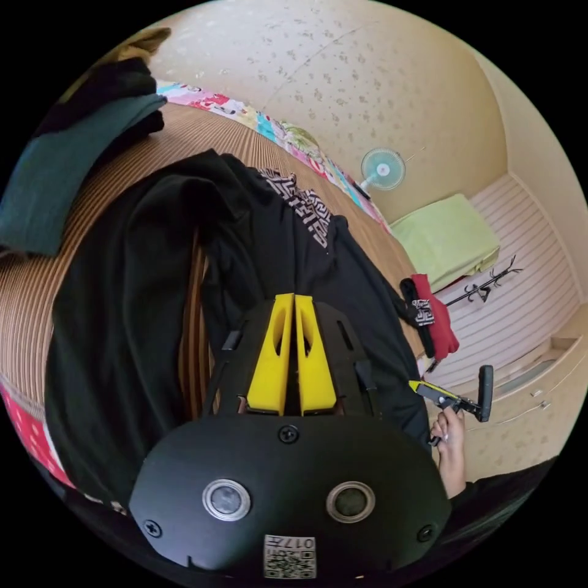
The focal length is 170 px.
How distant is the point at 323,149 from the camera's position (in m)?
1.41

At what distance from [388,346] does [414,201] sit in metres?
2.91

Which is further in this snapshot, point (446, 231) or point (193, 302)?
point (446, 231)

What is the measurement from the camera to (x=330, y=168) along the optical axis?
124.1 centimetres

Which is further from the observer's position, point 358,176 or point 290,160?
point 358,176

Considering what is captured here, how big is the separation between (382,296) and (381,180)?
5.531 feet

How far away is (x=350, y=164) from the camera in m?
1.59

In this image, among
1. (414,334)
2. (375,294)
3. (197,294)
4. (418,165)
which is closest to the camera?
(197,294)

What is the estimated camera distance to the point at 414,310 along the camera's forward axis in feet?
2.35

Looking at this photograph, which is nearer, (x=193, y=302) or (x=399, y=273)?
(x=193, y=302)

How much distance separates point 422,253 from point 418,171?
1.24 m

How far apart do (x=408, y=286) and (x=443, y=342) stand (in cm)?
35.3

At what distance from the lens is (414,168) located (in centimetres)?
158.4

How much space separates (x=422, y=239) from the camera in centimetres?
220.3

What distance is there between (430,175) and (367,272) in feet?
8.87

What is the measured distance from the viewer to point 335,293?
0.36m

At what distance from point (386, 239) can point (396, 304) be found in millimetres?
773

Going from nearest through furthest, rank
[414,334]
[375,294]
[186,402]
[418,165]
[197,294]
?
[186,402] → [197,294] → [375,294] → [414,334] → [418,165]

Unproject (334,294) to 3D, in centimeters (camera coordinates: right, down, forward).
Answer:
(7.8, -1.0, 35.3)

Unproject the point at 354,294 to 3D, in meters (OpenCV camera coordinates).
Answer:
(0.141, -0.012, 0.410)

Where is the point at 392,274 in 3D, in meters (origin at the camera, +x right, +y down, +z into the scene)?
(0.491, -0.126, 0.807)

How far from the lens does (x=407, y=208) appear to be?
225.0 cm

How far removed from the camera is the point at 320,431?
0.150ft
